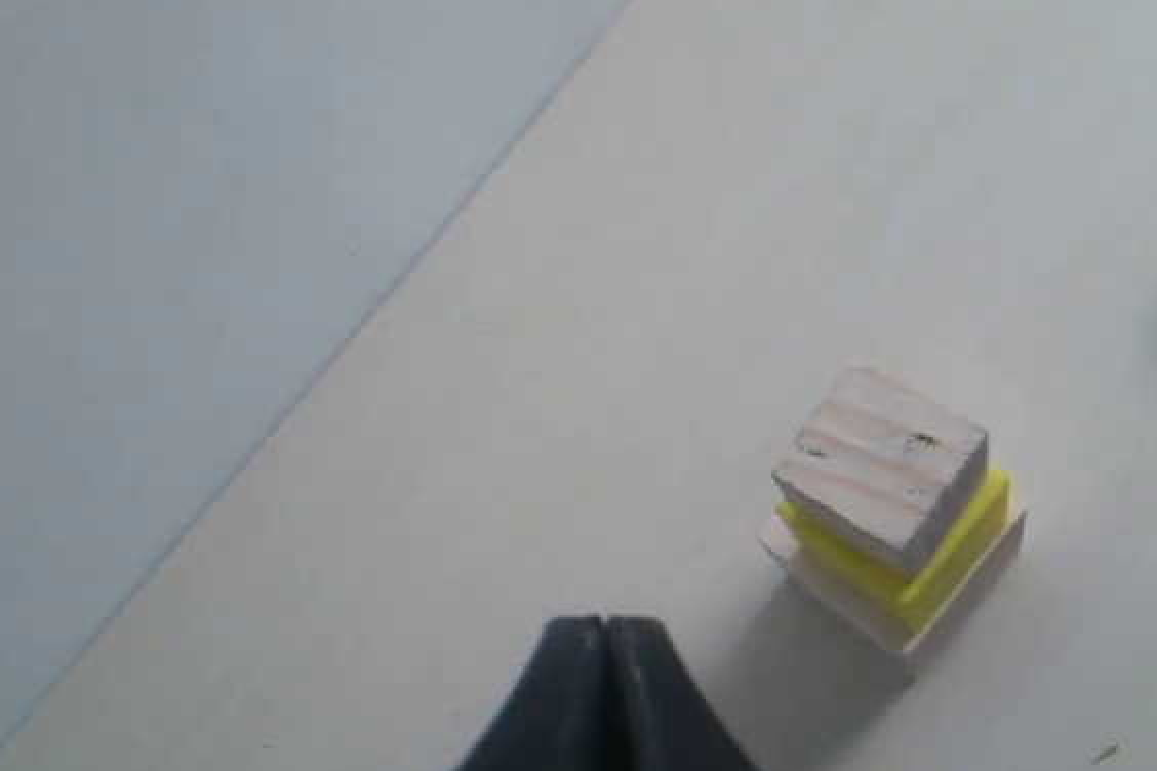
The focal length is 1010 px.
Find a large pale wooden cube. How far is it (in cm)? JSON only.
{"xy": [883, 468], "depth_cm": 32.7}
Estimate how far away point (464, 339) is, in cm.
63.1
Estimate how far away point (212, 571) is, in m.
0.64
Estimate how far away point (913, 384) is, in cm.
52.5
